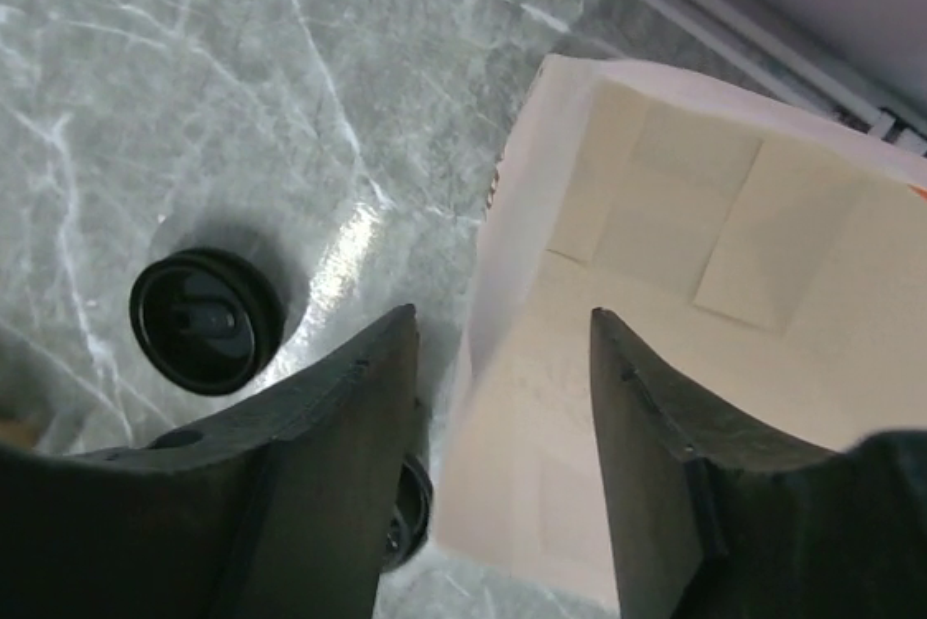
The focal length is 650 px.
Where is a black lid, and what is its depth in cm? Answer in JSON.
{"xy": [205, 311], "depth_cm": 39.6}
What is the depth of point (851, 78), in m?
0.400
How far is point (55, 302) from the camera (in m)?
0.414
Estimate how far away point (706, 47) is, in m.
0.379
